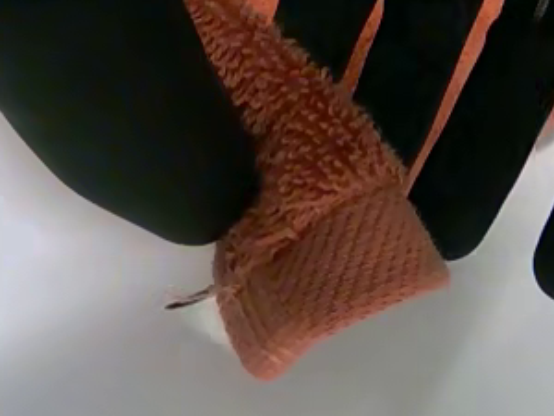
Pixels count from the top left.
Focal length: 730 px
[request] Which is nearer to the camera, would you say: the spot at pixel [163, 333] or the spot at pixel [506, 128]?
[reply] spot at pixel [506, 128]
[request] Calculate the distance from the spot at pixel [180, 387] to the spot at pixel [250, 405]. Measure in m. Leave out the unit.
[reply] 0.020
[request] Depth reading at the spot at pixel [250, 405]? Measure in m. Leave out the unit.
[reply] 0.199
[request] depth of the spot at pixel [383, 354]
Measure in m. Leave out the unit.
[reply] 0.215
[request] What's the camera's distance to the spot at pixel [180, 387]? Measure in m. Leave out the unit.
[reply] 0.198
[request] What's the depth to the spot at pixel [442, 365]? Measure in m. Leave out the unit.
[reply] 0.218
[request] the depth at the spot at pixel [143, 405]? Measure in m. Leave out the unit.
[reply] 0.195
